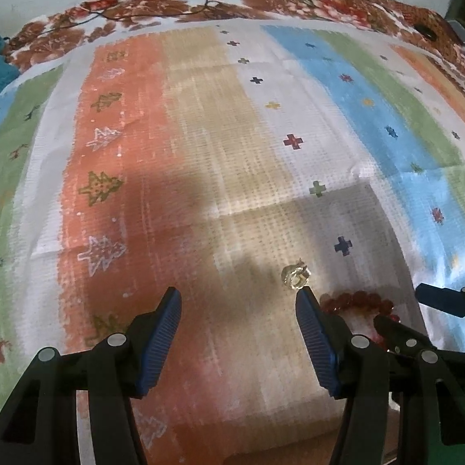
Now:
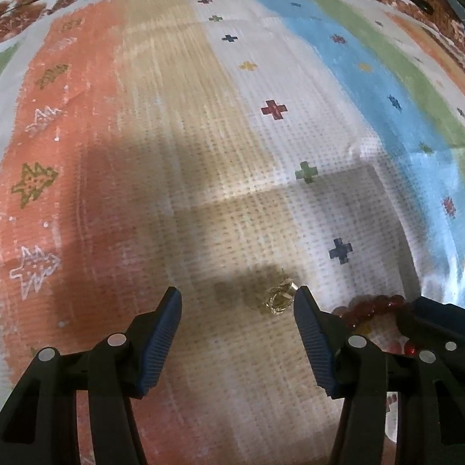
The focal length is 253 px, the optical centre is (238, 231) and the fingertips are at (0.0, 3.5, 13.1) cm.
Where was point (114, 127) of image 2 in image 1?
[169, 150]
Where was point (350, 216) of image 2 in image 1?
[351, 220]
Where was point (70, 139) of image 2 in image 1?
[132, 155]
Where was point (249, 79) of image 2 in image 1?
[274, 116]
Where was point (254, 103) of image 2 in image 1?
[278, 136]
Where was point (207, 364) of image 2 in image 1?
[243, 325]
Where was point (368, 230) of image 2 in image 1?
[365, 230]
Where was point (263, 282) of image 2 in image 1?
[285, 267]
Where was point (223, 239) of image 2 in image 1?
[256, 235]
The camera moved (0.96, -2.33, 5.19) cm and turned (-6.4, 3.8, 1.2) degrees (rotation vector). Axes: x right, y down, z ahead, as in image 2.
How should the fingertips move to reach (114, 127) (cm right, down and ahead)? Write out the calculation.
Match in image 1: (169, 150)
Lens distortion: too large to triangulate
Depth ≈ 15.7 cm
Right of the camera ≈ -9.0 cm
Down from the camera ≈ -7.6 cm
From the fingertips = (right, down, depth) - fingertips = (-9.0, -7.6, 15.7) - (0.0, 3.5, 13.1) = (-9.0, -11.1, 2.6) cm
Between the fingers? no
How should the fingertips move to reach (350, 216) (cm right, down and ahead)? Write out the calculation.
Match in image 1: (351, 220)
Lens distortion: small
With the camera's turn undone = (351, 220) rotated by (6.4, -3.8, -1.2) degrees = (332, 190)
Disparity in y = 190 - 216 = -26 px
Pixels from centre = 190 - 231 = -41 px
Depth = (focal length × move down - pixels from centre × move ahead) / disparity = (253 × (-2.33) - (-41) × 5.19) / (-26) = (-589.49 - (-212.79)) / (-26) = -376.7 / (-26) = 14.5 cm
Right of the camera ≈ 7.0 cm
Down from the camera ≈ -0.9 cm
From the fingertips = (right, down, depth) - fingertips = (7.0, -0.9, 14.5) - (0.0, 3.5, 13.1) = (7.0, -4.4, 1.4) cm
Between the fingers? no
